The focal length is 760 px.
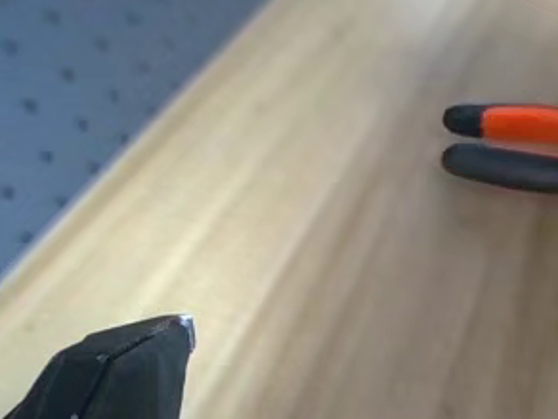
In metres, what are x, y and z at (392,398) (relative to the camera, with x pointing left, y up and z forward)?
(-0.043, -0.071, 0.276)

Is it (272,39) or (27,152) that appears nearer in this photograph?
(27,152)

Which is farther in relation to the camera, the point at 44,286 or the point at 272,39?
the point at 272,39

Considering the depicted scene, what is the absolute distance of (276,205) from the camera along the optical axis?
0.357 m

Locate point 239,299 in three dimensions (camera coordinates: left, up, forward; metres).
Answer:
(0.016, -0.038, 0.318)

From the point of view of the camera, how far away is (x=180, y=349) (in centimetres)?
10.4

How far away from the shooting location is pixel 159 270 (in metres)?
0.332

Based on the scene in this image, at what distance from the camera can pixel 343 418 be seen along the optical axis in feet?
0.893

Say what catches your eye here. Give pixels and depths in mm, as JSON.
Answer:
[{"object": "pliers", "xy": [534, 123], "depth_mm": 337}]

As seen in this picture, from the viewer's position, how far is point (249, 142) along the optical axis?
1.290 feet

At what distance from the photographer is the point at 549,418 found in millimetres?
263

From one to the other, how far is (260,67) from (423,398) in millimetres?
234

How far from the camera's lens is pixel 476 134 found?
0.358m

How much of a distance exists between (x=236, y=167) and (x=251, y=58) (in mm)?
97

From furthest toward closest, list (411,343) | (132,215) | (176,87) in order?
(176,87)
(132,215)
(411,343)

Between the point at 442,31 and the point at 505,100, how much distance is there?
79 mm

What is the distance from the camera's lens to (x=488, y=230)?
0.335 m
